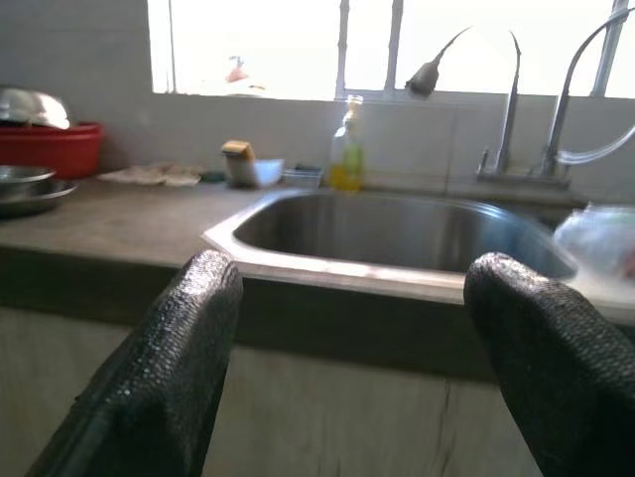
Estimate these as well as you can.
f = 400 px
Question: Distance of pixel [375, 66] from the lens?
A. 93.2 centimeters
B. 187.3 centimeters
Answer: A. 93.2 centimeters

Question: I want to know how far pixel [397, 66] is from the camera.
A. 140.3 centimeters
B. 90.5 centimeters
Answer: B. 90.5 centimeters

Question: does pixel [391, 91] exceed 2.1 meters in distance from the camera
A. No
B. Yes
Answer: A. No

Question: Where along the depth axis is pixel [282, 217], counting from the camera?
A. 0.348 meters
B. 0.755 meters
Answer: B. 0.755 meters

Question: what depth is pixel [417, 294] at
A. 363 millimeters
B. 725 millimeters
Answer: A. 363 millimeters

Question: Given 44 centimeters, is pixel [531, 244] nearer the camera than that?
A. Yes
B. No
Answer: B. No

